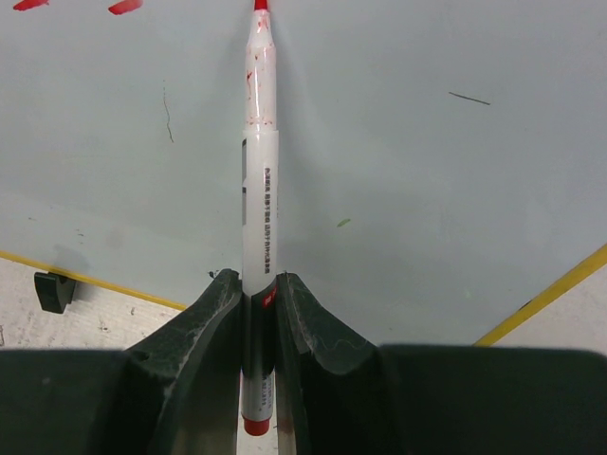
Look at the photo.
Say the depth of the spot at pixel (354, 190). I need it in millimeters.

I'd say 149 mm.

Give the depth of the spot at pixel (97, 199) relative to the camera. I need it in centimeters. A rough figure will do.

That's 18 cm.

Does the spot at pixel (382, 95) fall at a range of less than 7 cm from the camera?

no

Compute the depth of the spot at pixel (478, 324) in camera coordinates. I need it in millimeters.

That's 198 mm.

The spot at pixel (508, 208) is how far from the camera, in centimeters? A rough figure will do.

14 cm or so.

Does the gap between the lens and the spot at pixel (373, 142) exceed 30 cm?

no

